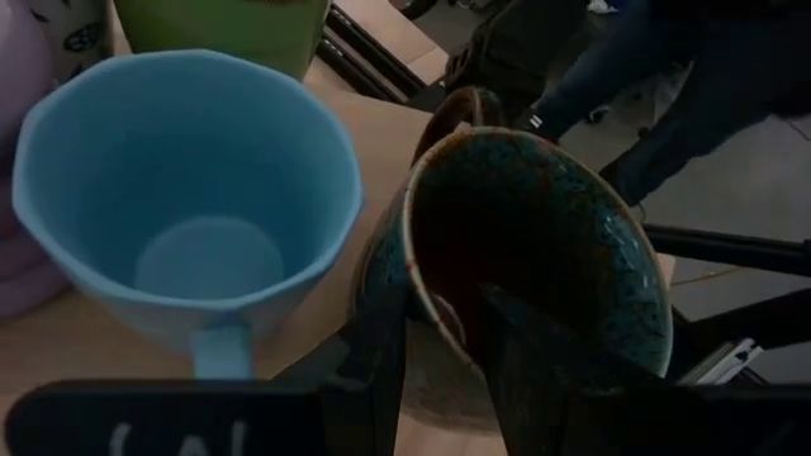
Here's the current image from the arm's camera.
<question>If the gripper was sweeping rightward in the camera view to line up with the dark brown mug @ [532, 253] and stopped now, which describes its error, stopped short or overshot?
1. stopped short 2. overshot</question>
<answer>1.</answer>
<question>If the blue mug @ [178, 190] were pushed farther away from the gripper in the camera view, which side of the gripper would it end up on, right or left?
1. right 2. left</question>
<answer>2.</answer>
<question>Is it accurate to tell a viewer of this photo that the blue mug @ [178, 190] sits on the right side of the dark brown mug @ [532, 253]?
1. no 2. yes</question>
<answer>1.</answer>
